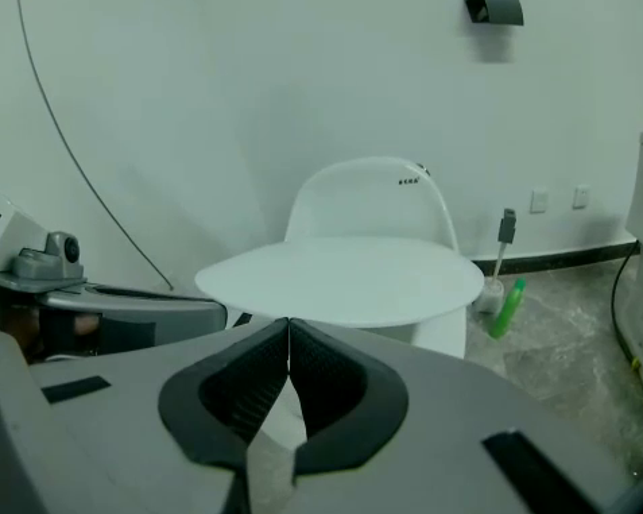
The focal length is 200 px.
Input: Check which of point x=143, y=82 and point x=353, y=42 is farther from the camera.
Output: point x=353, y=42
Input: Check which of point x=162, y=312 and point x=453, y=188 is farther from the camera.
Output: point x=453, y=188
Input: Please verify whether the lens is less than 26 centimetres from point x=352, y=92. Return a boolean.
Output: False
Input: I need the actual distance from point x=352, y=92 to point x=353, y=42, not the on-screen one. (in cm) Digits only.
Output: 18.1
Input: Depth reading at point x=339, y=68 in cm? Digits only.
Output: 53.2
